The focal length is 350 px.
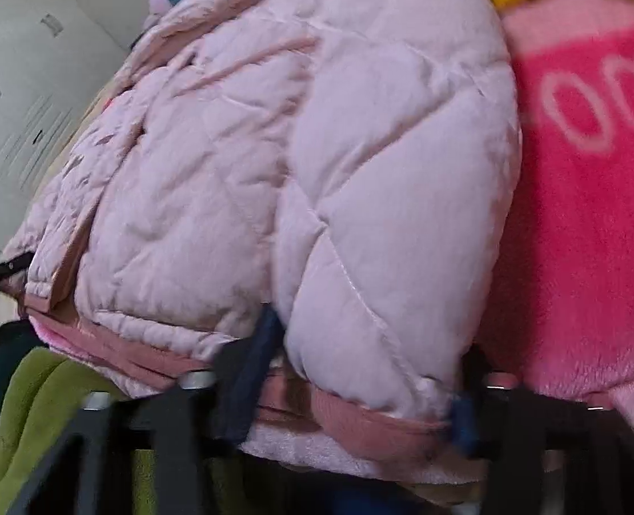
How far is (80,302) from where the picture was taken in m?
0.20

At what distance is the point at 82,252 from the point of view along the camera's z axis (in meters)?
0.22

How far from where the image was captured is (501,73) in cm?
10.1

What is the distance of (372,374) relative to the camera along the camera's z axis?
8.4cm

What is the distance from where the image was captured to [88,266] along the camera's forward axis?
0.21 metres

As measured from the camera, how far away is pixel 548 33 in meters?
0.12

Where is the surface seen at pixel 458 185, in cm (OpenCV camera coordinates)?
(3.8, -1.9, 8.7)

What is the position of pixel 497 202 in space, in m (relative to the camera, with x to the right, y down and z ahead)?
(0.048, -0.014, 0.085)

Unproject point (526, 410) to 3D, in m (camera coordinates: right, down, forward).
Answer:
(0.046, 0.036, 0.063)

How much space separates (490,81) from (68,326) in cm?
32.0

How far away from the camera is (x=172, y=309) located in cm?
14.4

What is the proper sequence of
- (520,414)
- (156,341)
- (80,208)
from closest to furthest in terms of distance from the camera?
1. (520,414)
2. (156,341)
3. (80,208)

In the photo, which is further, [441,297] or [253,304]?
[253,304]

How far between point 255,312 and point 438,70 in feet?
0.37

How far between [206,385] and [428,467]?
7.9 cm

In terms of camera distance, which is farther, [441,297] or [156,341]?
[156,341]

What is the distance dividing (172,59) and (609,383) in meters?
0.51

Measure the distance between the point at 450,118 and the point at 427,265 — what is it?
0.166 feet

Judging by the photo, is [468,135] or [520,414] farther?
[468,135]

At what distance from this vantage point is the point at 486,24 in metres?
0.11

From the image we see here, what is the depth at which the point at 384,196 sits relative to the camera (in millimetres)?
98

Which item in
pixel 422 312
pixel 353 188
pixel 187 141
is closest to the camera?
pixel 422 312

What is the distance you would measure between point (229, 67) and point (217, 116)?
0.200 ft
